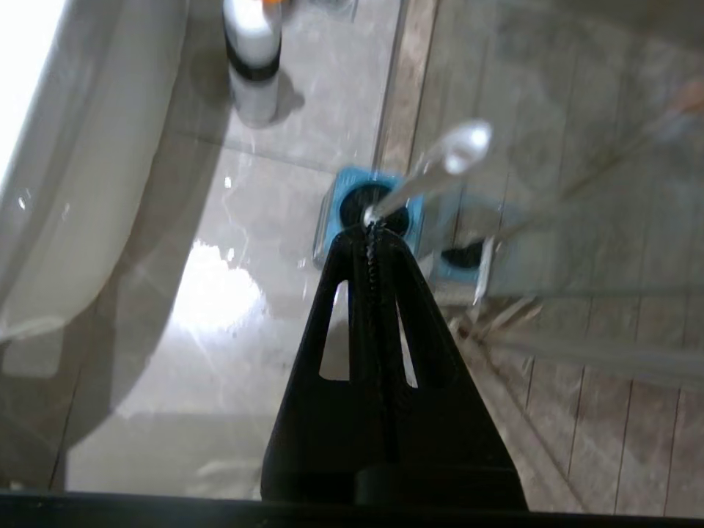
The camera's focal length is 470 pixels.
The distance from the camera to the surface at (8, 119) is 24.1 cm.
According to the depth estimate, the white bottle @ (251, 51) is 49.4 cm from the camera.
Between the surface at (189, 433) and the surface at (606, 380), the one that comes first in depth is the surface at (189, 433).
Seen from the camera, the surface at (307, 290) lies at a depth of 67.0 cm.
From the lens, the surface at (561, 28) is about 79.6 cm away.
